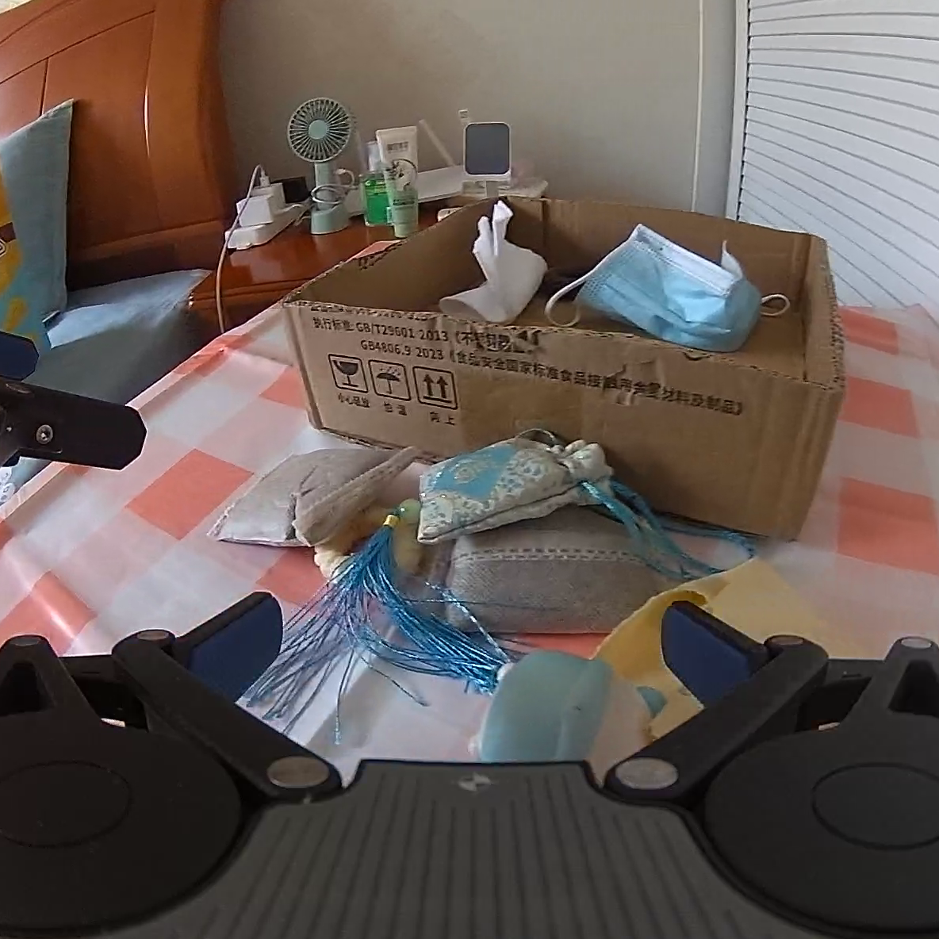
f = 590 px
[request] If the blue face mask and the grey pouch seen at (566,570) were slid sideways until both sat on one line of sight from the camera, which would block the view of the other, the blue face mask or the grey pouch?
[reply] The grey pouch.
[request] If someone denied that the grey pouch is nearer the camera than the blue face mask, would they be right or wrong?
[reply] Wrong.
[request] Suppose the blue face mask gets nudged to the left in the picture; would it end up more centred?
[reply] Yes.
